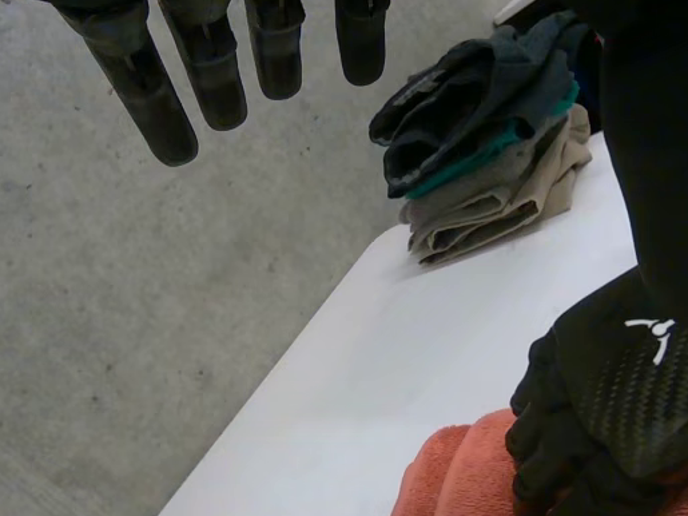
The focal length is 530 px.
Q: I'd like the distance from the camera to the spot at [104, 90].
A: Approx. 29.4 inches
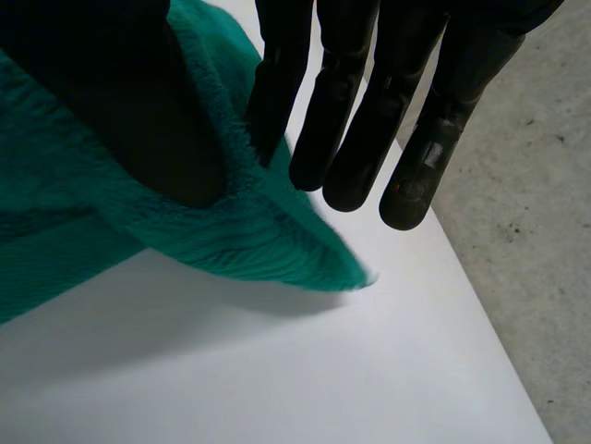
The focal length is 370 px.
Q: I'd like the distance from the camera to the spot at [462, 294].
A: Approx. 16.1 inches
